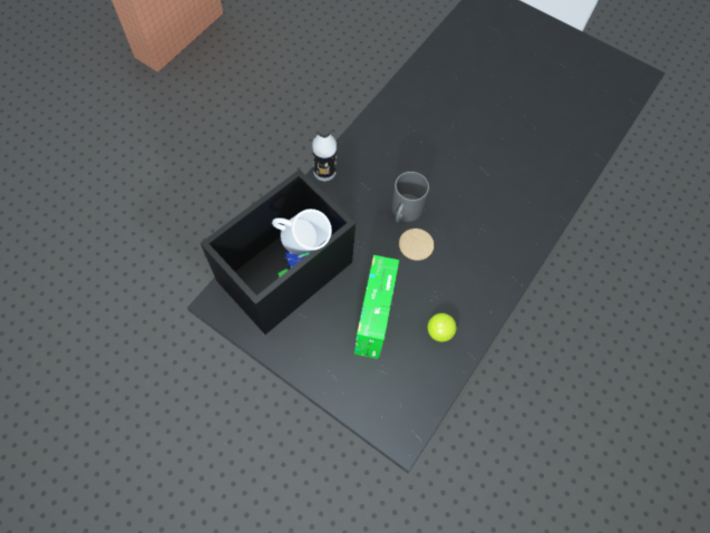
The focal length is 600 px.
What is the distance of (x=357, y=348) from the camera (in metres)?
1.46

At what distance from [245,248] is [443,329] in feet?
1.75

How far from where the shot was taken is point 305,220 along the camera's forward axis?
4.830 feet

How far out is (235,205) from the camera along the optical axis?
2.48 meters

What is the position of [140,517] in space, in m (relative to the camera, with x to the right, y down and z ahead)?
(-0.709, 0.833, 1.983)

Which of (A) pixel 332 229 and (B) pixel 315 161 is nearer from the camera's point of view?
(A) pixel 332 229

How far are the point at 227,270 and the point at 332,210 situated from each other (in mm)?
284

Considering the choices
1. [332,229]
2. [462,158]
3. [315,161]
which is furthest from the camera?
[462,158]

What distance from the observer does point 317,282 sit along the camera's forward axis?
1.51m

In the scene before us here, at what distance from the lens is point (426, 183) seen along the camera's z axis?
159.2 cm

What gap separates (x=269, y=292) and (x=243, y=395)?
0.95 m

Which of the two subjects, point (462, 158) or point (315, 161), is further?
point (462, 158)

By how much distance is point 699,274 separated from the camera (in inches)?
95.95

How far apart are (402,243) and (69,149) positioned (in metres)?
1.70

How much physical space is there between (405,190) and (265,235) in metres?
0.41

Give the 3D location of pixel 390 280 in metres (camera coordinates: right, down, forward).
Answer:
(0.083, 0.033, 1.413)

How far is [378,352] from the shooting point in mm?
1453

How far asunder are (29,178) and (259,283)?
4.942 feet

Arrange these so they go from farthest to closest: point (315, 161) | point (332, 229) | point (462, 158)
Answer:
point (462, 158)
point (315, 161)
point (332, 229)

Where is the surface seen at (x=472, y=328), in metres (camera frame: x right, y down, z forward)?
(0.298, 0.158, 1.543)

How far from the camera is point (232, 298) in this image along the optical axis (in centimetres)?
154.4

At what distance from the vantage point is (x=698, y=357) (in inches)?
90.32
